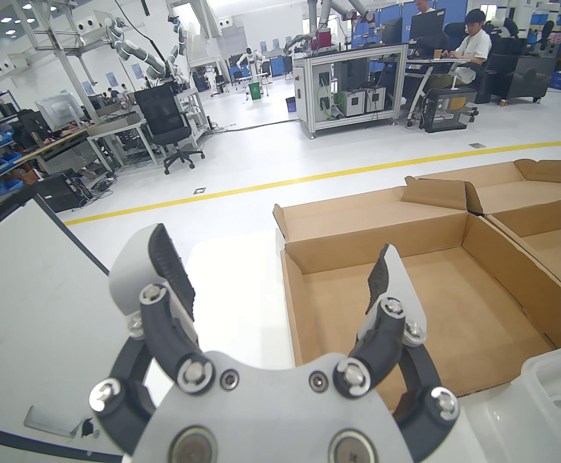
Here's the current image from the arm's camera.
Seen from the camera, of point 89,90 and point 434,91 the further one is point 89,90.
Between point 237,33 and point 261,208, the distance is 6.0 m.
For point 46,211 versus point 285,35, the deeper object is point 285,35.
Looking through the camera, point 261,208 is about 1.8 m away.
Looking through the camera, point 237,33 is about 5.1 m away.
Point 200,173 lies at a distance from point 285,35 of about 4.9 m.
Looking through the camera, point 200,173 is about 2.6 m away.
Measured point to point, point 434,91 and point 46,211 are 3.5 m apart.
